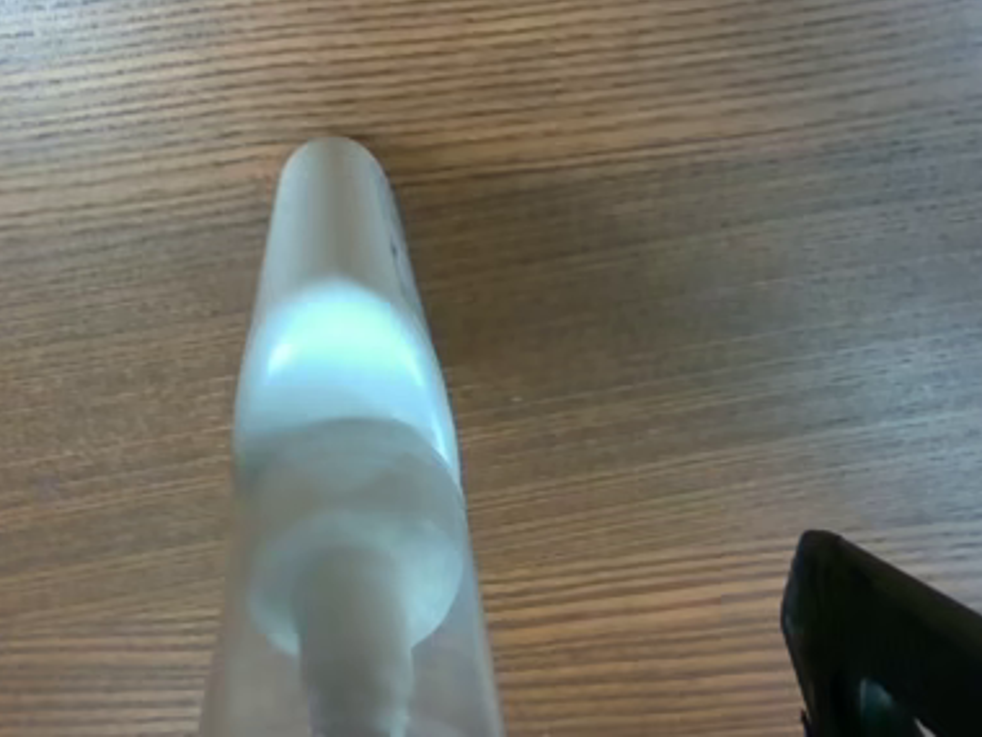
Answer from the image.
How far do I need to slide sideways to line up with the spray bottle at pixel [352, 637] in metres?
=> 0.003 left
